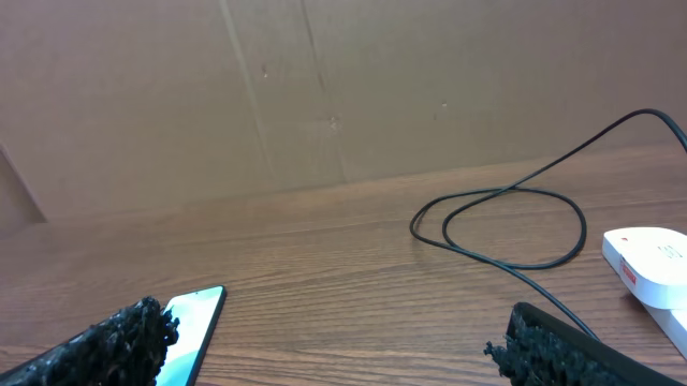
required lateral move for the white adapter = right
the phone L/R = left
